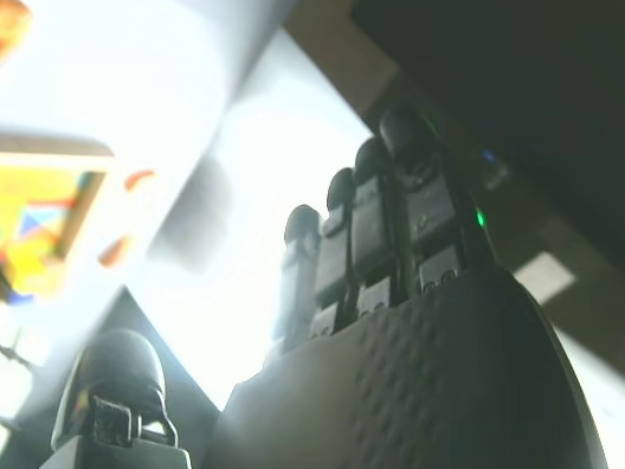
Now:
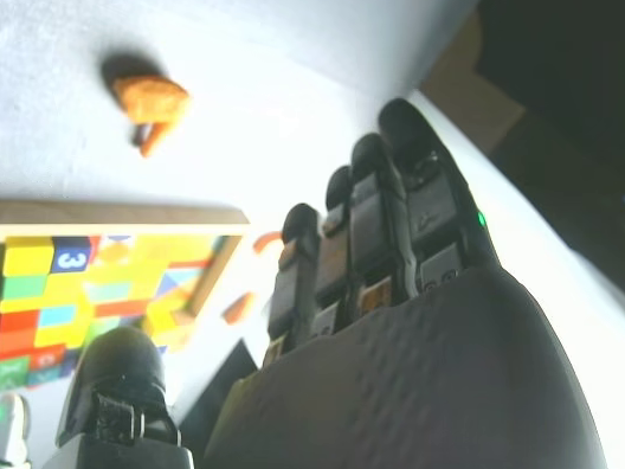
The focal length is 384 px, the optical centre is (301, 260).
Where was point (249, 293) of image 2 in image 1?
[126, 235]
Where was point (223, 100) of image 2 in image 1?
[72, 19]
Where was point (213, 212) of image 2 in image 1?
[73, 144]
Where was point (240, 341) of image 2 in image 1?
[123, 288]
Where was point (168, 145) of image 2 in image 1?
[11, 64]
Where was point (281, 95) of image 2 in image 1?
[138, 20]
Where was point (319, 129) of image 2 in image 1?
[184, 61]
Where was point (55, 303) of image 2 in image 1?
out of view
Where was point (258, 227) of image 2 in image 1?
[126, 163]
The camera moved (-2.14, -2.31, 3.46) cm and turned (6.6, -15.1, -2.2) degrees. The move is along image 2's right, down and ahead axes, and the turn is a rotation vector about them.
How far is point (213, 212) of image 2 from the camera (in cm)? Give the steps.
Same point in image 1: (73, 144)
Lens distortion: small
Without the rotation = (73, 144) rotated by (-6.6, 15.1, 2.2) degrees = (201, 195)
Disparity in y = 195 - 212 = -17 px
Pixels from centre = 195 - 260 = -65 px
Depth = (focal length · move down - pixels from centre · move ahead) / disparity = (384 · (-2.31) - (-65) · 3.46) / (-17) = (-887.04 - (-224.9)) / (-17) = -662.14 / (-17) = 38.9 cm
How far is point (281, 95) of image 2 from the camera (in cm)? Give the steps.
Same point in image 1: (138, 20)
Lens distortion: small
Without the rotation = (138, 20) rotated by (-6.6, 15.1, 2.2) degrees = (261, 87)
Disparity in x = 261 - 281 = -20 px
Pixels from centre = 261 - 301 = -40 px
Depth = (focal length · move right - pixels from centre · move ahead) / disparity = (384 · (-2.14) - (-40) · 3.46) / (-20) = (-821.76 - (-138.4)) / (-20) = -683.36 / (-20) = 34.2 cm
